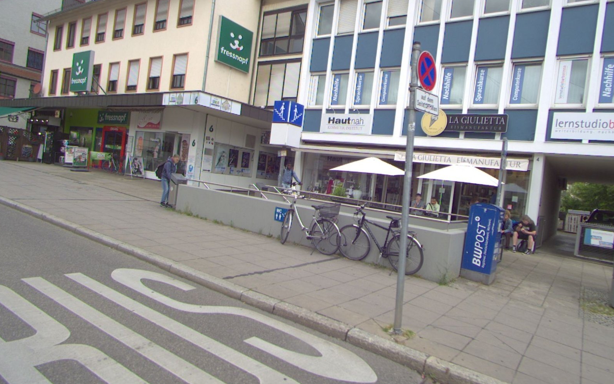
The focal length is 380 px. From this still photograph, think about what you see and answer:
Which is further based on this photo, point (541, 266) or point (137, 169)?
point (137, 169)

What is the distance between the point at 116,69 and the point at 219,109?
11.5 metres

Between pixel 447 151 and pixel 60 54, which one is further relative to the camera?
pixel 60 54

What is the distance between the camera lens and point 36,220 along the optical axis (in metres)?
8.13

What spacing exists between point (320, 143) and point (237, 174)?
475cm

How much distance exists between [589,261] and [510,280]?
5905mm

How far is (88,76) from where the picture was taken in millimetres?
20332

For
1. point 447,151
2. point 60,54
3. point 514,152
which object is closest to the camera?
point 514,152

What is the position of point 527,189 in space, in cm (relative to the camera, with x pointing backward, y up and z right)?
(-1283, 8, 772)

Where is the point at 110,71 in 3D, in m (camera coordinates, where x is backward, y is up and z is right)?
(-23.20, 6.83, -11.49)

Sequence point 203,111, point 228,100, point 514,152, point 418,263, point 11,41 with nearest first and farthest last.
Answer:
point 418,263 → point 514,152 → point 203,111 → point 228,100 → point 11,41

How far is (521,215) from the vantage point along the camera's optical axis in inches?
512

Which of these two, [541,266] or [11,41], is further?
[11,41]

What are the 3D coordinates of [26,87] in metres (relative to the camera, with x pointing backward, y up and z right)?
(-36.23, 9.06, -25.16)

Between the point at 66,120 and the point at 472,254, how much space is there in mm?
26908

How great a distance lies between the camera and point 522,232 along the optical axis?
11.6 meters

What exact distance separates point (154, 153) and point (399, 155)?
45.5 feet

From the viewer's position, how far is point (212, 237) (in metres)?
7.95

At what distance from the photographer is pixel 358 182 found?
16.7 m

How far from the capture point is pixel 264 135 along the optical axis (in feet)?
66.1

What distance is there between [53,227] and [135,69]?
53.7 ft

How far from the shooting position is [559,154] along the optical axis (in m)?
11.3

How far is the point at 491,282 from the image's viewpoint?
22.3ft
